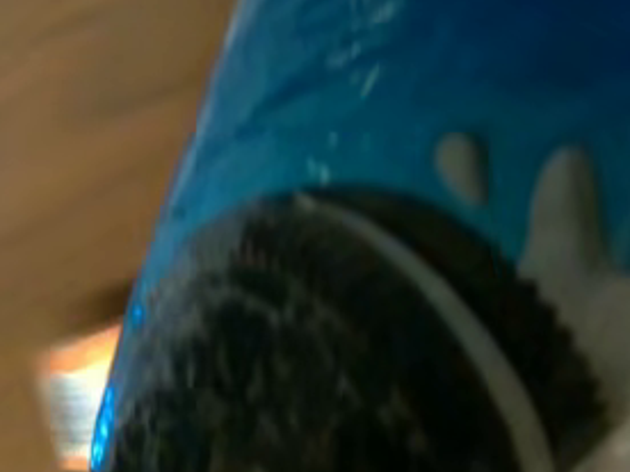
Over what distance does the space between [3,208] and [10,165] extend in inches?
0.81

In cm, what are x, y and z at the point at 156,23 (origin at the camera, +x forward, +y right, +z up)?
(30.8, -6.7, 9.0)

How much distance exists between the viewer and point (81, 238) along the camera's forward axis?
12.63 inches

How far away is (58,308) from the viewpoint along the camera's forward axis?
32.5 centimetres

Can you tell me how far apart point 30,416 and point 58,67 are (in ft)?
0.534

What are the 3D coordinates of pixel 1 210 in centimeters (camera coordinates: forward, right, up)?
(32.9, -14.7, 1.2)

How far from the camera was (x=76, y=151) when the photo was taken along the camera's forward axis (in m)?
0.319

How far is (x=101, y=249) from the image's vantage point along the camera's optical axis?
319mm

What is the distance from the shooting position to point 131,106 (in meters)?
0.313

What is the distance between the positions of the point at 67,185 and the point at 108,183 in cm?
2.1

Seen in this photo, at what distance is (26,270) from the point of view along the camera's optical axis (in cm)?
32.8

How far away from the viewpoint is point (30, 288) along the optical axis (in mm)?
328

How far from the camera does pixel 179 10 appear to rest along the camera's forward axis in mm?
305

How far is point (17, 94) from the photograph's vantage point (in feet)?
1.061

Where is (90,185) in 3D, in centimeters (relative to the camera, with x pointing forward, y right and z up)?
(31.8, -10.0, 2.2)
